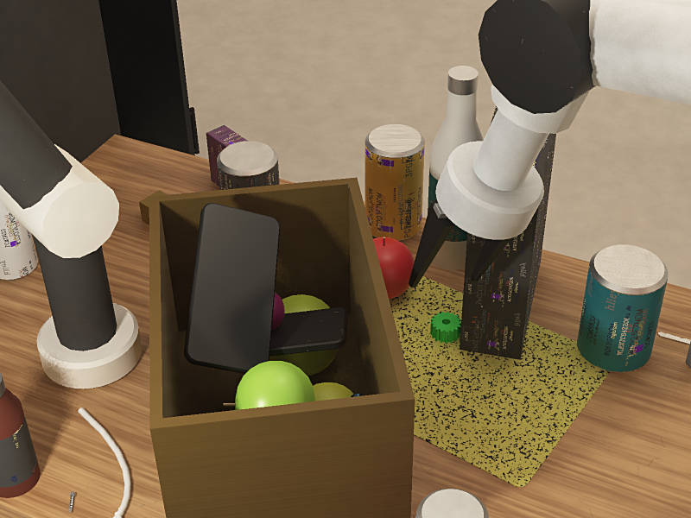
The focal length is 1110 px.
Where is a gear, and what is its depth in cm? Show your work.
Location: (446, 327)
Endpoints: (445, 312), (445, 343)
Apparent span = 343 - 312 = 31 px
Physical span ≈ 3.3 cm
Distance from the camera = focal length · physical span / apparent span = 1110 · 3.3 / 31 = 118.2 cm
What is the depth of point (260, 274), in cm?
99.5
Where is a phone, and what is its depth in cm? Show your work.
Location: (232, 289)
Endpoints: (192, 283), (274, 293)
Apparent span = √((274 - 192)² + (293 - 283)²) = 83 px
Physical span ≈ 7.5 cm
Distance from the camera = focal length · physical span / apparent span = 1110 · 7.5 / 83 = 100.3 cm
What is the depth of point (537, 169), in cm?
102.3
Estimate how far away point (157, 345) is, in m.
0.891
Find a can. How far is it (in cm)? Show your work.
Location: (621, 307)
Endpoints: (611, 371), (632, 245)
Apparent span = √((632 - 611)² + (371 - 245)²) = 128 px
Physical span ≈ 12.6 cm
Distance from the camera = focal length · physical span / apparent span = 1110 · 12.6 / 128 = 109.3 cm
